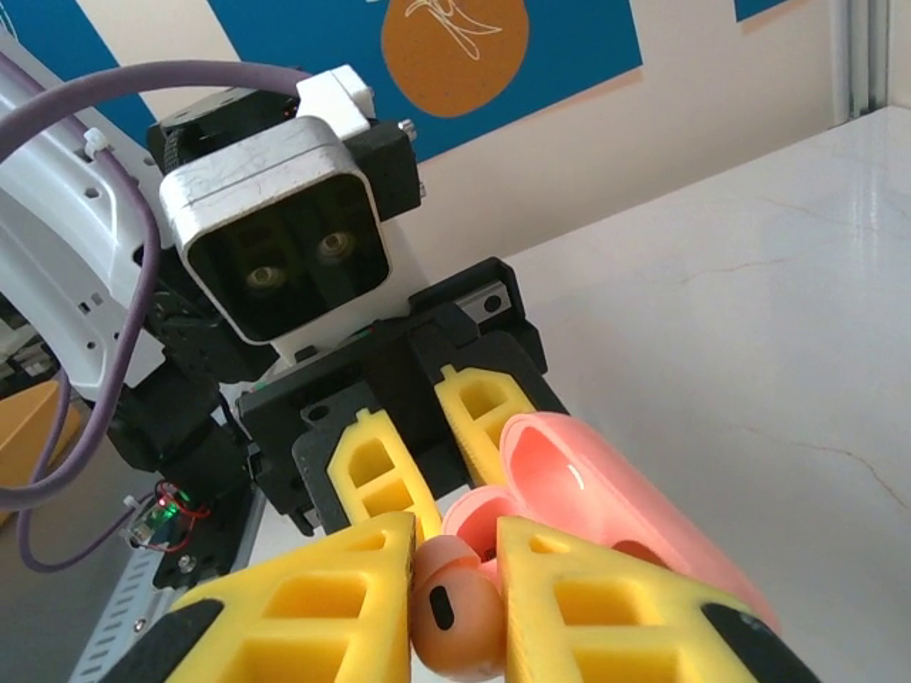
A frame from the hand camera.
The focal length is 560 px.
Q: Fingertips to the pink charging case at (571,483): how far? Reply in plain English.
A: The gap from the gripper tips to the pink charging case is around 25 millimetres.
